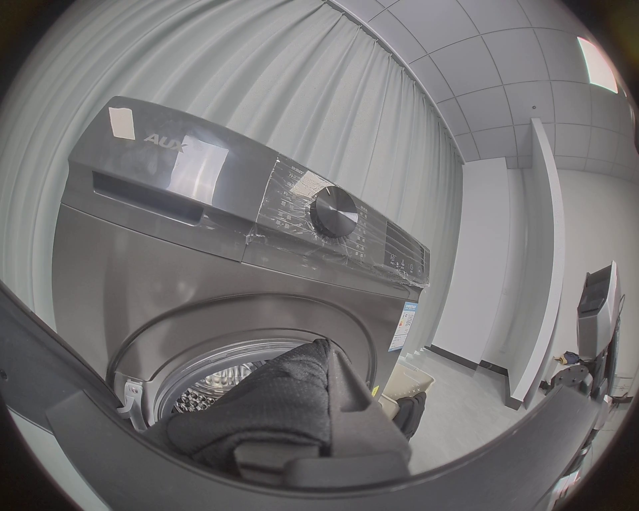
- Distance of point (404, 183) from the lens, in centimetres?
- The camera is 114.6 centimetres from point (404, 183).
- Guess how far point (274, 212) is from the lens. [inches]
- Looks like 6.4 inches.
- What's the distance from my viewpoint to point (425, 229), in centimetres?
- Around 137.4 centimetres.
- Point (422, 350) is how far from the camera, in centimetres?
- 183.8 centimetres from the camera.
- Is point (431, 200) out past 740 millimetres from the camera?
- Yep
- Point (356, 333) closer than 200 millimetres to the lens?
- Nope
